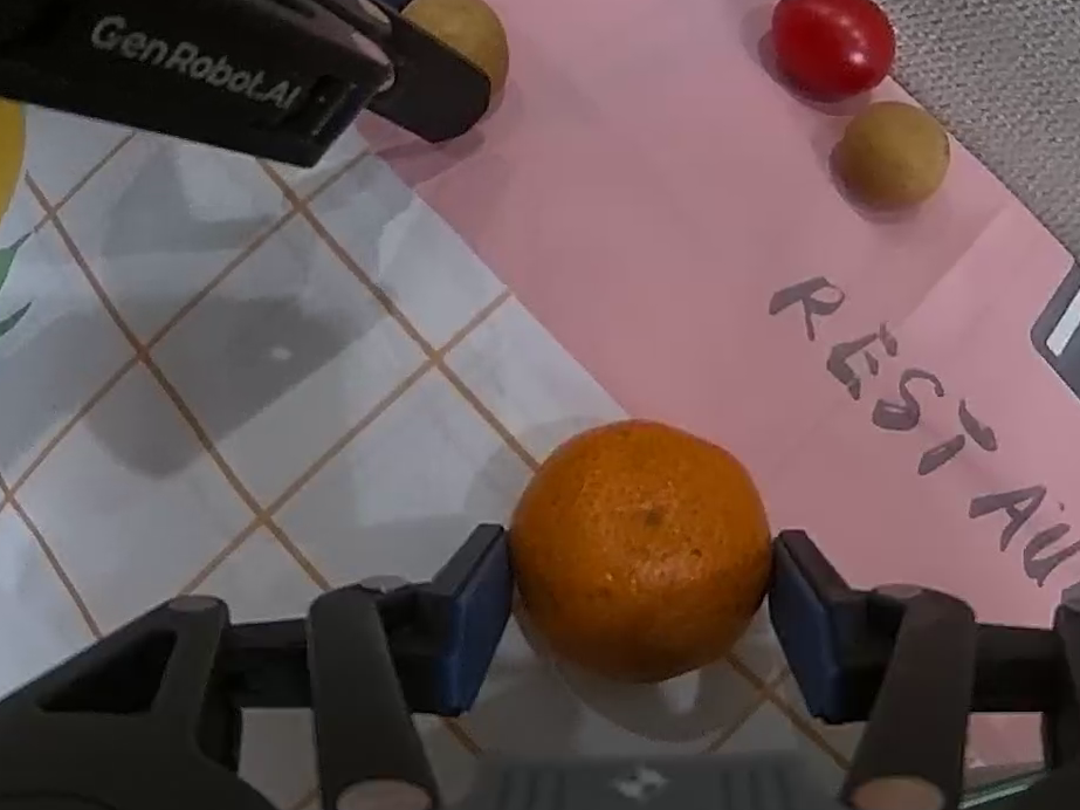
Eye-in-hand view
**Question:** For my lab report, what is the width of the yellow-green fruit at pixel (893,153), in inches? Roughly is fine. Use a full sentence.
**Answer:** A gripper closing on the yellow-green fruit at pixel (893,153) needs an opening of about 1in.

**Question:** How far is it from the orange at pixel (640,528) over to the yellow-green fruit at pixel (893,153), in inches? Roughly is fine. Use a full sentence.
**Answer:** The direct distance between the orange at pixel (640,528) and the yellow-green fruit at pixel (893,153) works out to 5in.

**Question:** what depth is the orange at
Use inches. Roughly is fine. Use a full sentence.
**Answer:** The camera's distance to the orange comes out to 5in.

